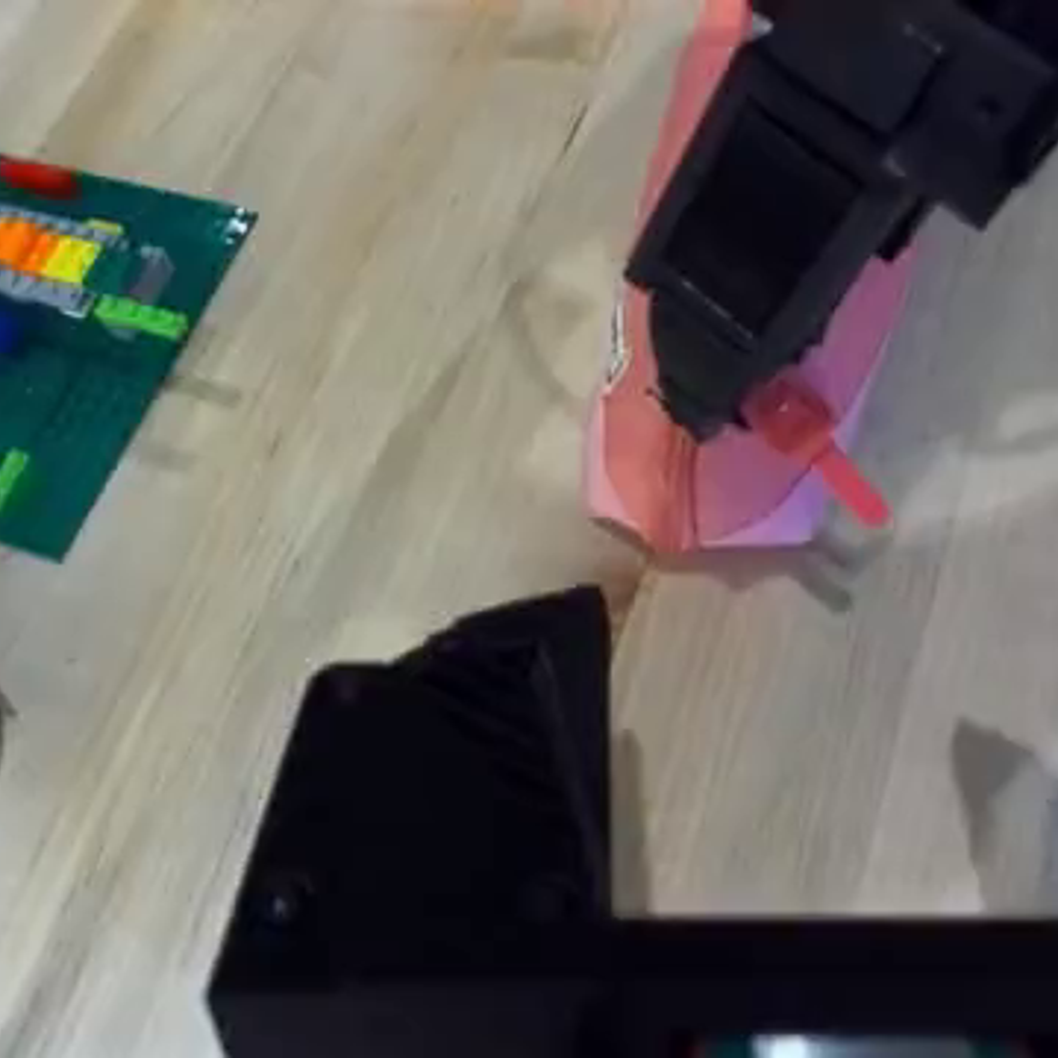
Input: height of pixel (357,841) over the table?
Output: about 8.1in
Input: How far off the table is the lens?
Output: about 13.0in
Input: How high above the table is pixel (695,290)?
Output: about 6.2in
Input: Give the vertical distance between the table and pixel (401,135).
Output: about 0.0in
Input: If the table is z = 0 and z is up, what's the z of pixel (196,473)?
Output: about 0.0in
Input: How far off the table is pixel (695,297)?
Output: about 6.1in
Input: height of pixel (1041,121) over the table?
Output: about 7.9in
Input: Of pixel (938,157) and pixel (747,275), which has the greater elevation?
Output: pixel (938,157)
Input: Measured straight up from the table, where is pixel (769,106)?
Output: about 7.5in
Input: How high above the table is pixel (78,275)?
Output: about 2.3in
